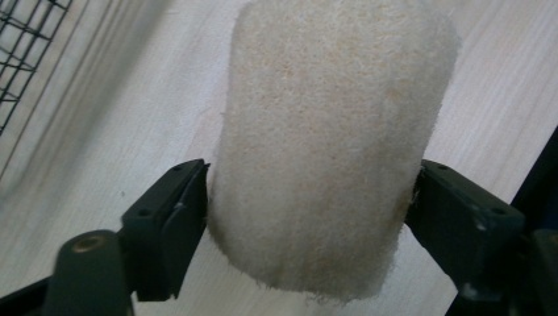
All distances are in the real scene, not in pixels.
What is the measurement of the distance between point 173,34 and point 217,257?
0.318 feet

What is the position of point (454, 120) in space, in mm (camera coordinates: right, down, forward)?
(82, -17, 131)

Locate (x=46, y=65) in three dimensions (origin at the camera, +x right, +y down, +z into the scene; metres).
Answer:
(-0.093, -0.037, 0.114)

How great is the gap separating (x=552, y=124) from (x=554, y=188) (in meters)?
0.03

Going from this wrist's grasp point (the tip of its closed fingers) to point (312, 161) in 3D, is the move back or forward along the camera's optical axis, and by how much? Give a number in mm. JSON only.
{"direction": "back", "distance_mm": 53}

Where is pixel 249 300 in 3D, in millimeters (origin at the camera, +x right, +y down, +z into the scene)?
(-13, 66, 130)

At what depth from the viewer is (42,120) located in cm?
11.5

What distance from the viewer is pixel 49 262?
4.74 inches

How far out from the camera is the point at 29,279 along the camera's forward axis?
4.73 inches

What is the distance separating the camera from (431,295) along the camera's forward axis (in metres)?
0.14

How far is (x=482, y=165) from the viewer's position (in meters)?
0.13

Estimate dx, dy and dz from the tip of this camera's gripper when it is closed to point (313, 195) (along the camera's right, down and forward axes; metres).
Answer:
(-0.003, 0.002, -0.051)

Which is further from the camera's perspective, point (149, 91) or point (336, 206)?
point (149, 91)

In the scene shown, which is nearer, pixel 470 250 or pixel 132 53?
pixel 470 250

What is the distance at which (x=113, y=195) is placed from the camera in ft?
0.40

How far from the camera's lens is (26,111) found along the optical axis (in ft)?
0.38

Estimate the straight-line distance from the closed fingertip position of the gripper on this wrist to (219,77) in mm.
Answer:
54

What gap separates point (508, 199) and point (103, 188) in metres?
0.19

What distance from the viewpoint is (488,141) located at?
134 mm

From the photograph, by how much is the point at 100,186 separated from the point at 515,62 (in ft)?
0.64

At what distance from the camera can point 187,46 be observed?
0.12 meters

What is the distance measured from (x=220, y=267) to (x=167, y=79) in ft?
0.28

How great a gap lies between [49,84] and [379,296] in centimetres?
17.2

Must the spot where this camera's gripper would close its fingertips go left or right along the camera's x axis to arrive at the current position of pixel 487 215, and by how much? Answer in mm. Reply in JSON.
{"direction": "right", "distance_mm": 34}

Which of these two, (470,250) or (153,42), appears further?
(153,42)
